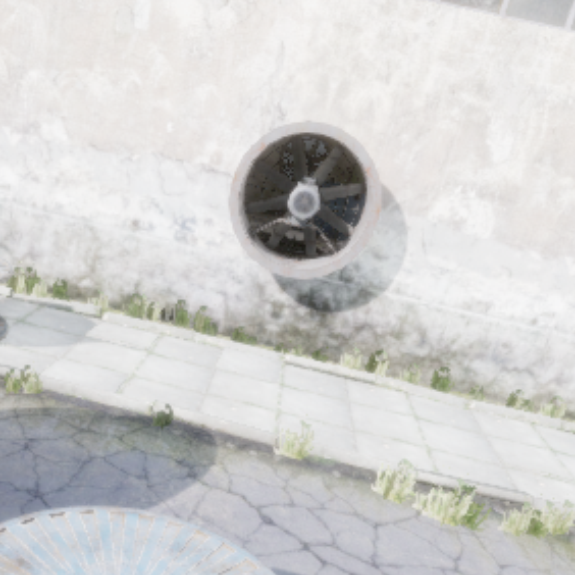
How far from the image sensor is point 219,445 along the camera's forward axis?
712 centimetres

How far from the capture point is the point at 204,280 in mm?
10938

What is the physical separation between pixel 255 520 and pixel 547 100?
7.61m

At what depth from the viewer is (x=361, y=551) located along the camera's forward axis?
5777 mm

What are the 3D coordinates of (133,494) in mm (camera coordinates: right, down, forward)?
(-1433, 1930, 5717)

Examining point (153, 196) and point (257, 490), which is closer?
point (257, 490)

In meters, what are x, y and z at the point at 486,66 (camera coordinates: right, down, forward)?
(2.73, -2.99, 10.25)

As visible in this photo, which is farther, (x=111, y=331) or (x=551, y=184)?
(x=551, y=184)

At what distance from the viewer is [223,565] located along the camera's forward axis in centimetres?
369

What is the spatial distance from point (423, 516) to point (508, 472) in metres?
2.22

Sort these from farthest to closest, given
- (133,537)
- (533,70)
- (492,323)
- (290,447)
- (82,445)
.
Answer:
(492,323) > (533,70) > (290,447) > (82,445) > (133,537)

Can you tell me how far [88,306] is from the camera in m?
10.3

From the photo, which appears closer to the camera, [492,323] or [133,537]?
[133,537]

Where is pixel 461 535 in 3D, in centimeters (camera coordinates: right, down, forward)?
(177, 255, 654)

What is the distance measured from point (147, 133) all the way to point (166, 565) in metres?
8.12

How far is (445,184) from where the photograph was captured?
34.7 feet

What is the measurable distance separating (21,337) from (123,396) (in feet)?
7.67

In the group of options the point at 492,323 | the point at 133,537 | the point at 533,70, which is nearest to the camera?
the point at 133,537

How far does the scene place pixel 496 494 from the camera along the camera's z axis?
7.52 metres

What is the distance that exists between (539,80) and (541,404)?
480cm

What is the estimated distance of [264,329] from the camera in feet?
36.4

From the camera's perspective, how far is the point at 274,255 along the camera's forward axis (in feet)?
35.2

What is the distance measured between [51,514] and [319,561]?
104 inches
